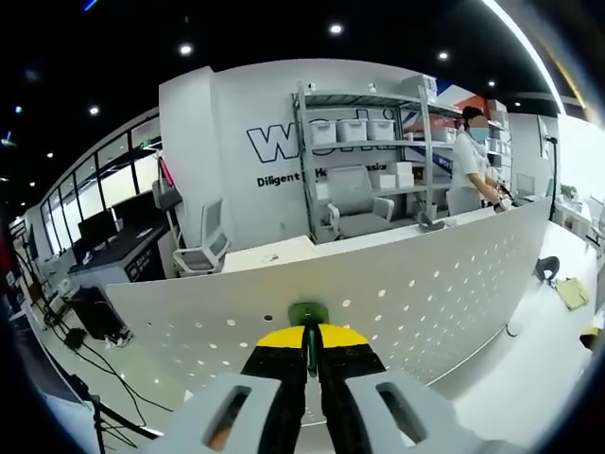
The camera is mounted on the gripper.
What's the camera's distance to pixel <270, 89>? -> Its depth is about 2.006 m.
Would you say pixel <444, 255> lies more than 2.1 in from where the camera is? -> Yes
